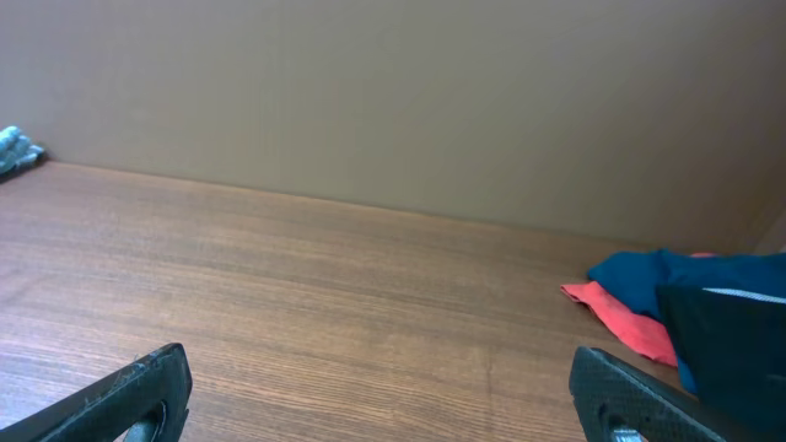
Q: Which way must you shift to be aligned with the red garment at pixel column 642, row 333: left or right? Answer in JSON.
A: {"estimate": "right"}
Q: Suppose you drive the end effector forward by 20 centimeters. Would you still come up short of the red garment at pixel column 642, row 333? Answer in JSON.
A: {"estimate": true}
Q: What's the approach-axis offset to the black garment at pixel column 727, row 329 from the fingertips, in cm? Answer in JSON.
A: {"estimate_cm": 21.0}
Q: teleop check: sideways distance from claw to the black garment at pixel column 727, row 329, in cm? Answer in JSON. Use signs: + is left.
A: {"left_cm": -30.1}
